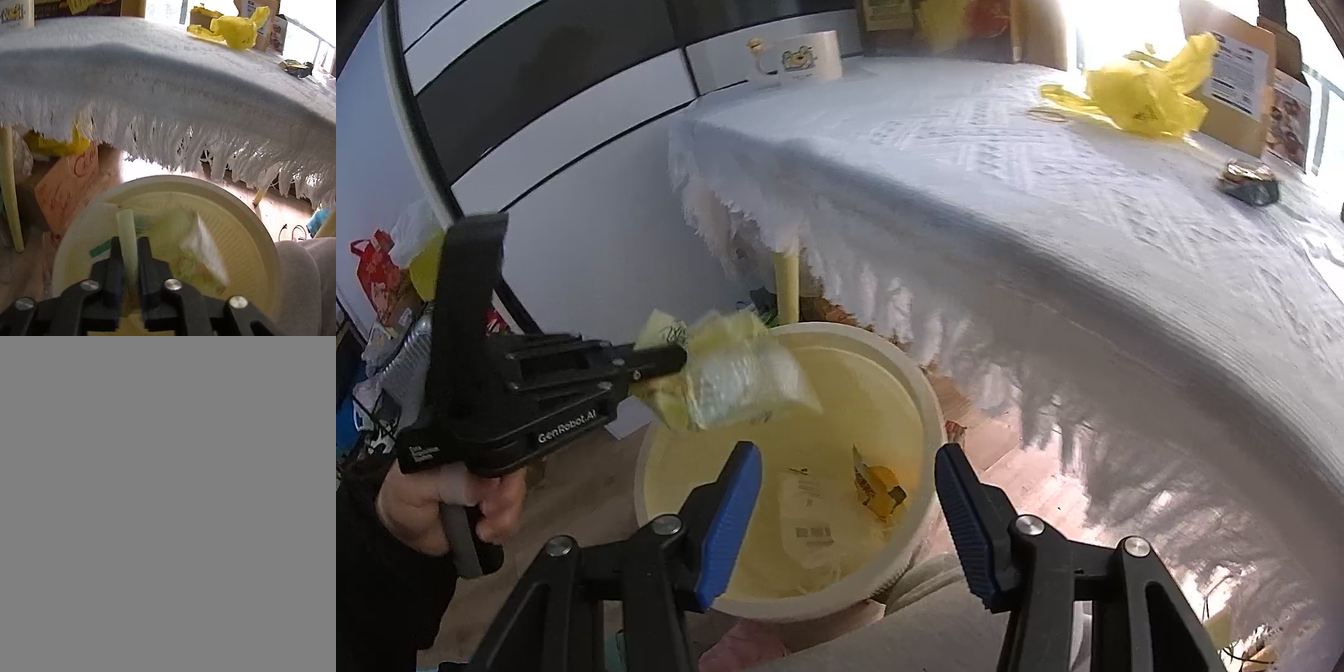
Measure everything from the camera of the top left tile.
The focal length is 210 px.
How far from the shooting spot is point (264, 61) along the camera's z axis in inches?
12.97

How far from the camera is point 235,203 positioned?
0.787ft

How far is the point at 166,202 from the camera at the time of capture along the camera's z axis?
0.250m

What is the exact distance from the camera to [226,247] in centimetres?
23.8

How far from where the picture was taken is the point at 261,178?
0.758 feet

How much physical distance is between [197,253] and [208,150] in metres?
0.127

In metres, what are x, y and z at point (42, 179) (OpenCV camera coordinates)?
(-0.371, 0.029, 0.554)

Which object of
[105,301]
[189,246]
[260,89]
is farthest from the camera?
[260,89]

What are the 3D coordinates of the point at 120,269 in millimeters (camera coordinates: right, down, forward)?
(-19, 44, 84)

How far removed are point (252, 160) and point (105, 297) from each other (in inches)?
7.87

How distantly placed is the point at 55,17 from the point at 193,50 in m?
0.586

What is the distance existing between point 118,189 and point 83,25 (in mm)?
314

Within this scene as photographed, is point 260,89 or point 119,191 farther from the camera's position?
point 119,191

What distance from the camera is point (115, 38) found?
21.2cm

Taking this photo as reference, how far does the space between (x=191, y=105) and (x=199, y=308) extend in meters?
0.166

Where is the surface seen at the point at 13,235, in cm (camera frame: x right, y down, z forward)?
(-51.8, 22.4, 55.8)

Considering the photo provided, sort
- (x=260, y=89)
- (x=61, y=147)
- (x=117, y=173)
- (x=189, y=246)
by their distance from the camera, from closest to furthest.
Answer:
(x=189, y=246) → (x=260, y=89) → (x=61, y=147) → (x=117, y=173)

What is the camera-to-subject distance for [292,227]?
3.451 feet

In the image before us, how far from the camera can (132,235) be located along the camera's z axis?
0.099 meters

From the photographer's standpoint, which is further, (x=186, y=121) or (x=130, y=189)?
(x=130, y=189)

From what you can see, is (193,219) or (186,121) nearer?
(193,219)

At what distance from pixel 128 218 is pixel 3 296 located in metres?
0.785

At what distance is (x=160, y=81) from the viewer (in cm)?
17.9
